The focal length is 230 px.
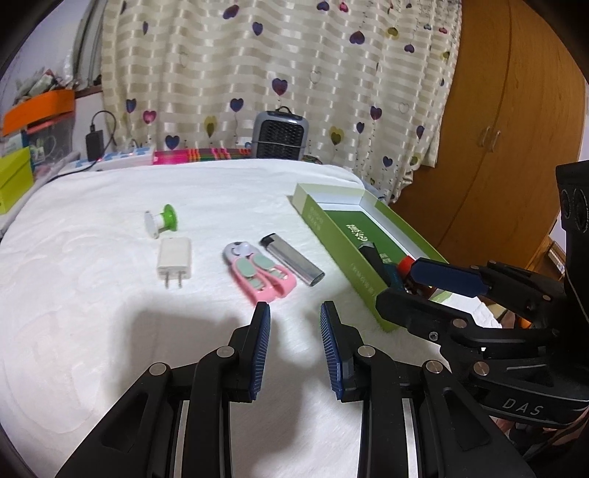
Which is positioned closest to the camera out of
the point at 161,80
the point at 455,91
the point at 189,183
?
the point at 189,183

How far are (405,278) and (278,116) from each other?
1.291ft

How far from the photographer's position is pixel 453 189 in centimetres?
79.1

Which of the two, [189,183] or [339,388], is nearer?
[339,388]

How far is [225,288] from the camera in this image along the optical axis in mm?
201

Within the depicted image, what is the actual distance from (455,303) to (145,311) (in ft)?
1.20

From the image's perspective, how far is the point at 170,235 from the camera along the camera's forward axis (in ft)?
0.78

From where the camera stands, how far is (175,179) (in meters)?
0.33

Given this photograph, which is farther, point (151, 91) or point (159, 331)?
point (151, 91)

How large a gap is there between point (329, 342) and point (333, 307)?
24 millimetres

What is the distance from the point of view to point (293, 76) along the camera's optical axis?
0.61 metres

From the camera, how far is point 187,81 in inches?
18.71

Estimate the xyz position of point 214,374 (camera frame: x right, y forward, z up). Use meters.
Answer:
(-0.027, 0.064, -0.042)

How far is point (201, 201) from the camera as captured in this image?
0.30 m

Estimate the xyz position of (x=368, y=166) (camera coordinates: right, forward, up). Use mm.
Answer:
(353, 986, 395)

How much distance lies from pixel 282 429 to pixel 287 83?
860mm

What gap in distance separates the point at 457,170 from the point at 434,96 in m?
0.35

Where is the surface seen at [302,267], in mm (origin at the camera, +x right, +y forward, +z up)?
(9, 232, -18)

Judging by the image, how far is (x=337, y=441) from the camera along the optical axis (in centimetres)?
11.3

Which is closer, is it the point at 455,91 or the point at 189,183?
the point at 189,183

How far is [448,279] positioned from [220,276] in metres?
0.19

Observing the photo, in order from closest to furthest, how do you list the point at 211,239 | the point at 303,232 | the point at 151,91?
1. the point at 211,239
2. the point at 303,232
3. the point at 151,91

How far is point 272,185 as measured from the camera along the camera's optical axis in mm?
384
